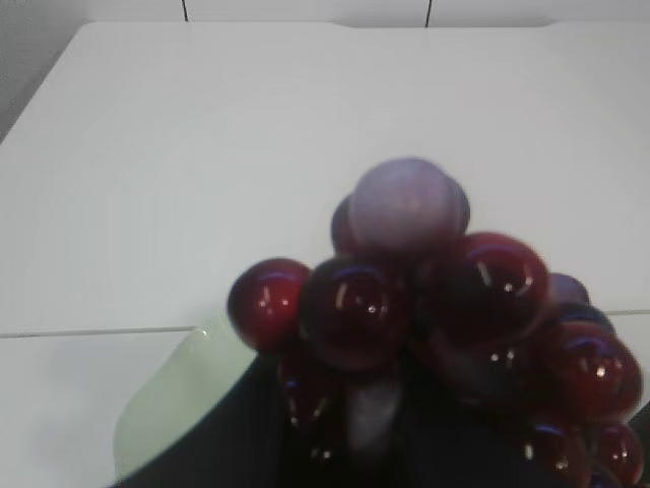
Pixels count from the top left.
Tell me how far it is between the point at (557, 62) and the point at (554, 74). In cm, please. 4.2 cm
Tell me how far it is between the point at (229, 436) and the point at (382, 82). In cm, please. 68.0 cm
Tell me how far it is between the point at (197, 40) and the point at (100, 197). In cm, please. 37.0 cm
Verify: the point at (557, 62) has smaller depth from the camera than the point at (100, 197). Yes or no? no
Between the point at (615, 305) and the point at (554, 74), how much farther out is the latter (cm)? 28.7 cm
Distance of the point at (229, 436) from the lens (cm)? 7.4 cm
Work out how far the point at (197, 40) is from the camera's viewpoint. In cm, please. 78.7 cm
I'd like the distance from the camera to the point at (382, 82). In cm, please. 70.6 cm
